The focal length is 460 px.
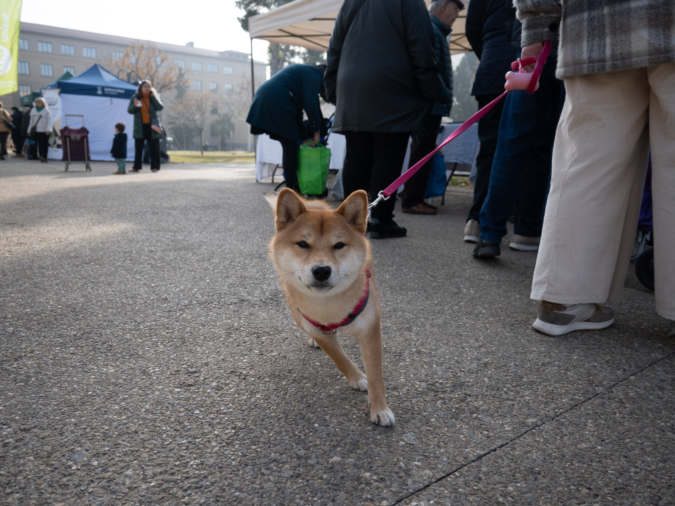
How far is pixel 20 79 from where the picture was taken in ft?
213

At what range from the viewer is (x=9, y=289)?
2818 mm

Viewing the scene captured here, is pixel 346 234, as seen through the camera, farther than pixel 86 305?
No

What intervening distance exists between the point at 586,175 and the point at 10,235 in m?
4.61

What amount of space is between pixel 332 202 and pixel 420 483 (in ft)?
19.6

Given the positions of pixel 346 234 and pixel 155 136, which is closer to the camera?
pixel 346 234

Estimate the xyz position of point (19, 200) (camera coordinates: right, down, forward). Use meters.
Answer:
(-4.32, -0.71, 6.31)

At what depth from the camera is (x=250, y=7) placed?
24.9 metres

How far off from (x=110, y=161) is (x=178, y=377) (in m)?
18.9

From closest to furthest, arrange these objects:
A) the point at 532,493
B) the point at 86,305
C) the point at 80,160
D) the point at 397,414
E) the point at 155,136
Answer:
the point at 532,493
the point at 397,414
the point at 86,305
the point at 155,136
the point at 80,160

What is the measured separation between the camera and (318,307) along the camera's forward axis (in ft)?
5.96

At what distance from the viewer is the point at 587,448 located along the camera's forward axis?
150cm

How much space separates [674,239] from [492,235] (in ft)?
5.15

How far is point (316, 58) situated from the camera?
34627 millimetres

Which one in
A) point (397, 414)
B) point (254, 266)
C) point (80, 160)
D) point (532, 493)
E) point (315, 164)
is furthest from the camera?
point (80, 160)

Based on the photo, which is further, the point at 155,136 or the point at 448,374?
the point at 155,136

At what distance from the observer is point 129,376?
1.91 metres

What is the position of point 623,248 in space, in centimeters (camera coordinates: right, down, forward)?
(147, -2, 238)

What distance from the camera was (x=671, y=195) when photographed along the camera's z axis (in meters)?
2.10

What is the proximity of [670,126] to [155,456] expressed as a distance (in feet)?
7.93

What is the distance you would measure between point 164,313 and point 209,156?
26193 mm

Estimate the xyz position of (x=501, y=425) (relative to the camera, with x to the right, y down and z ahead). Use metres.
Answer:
(0.57, 0.60, 1.62)

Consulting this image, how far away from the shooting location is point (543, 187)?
13.3 ft
